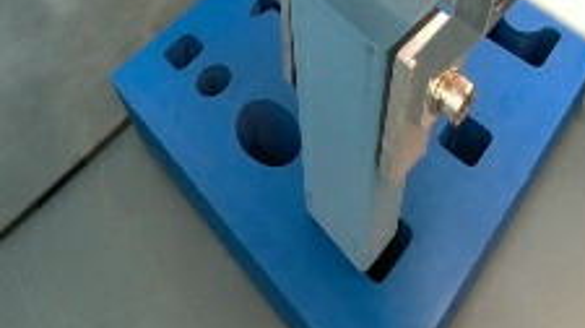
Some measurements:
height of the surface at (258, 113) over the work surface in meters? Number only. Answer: 0.041
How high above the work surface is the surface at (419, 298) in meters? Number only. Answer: 0.048
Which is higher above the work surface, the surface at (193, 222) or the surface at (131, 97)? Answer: surface at (131, 97)
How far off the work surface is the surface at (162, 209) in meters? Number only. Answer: 0.000
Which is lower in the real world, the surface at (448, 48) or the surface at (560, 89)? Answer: surface at (560, 89)
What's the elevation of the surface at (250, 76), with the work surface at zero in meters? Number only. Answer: 0.049
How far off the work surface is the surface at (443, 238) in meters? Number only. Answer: 0.048
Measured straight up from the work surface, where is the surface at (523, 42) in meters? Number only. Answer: 0.043
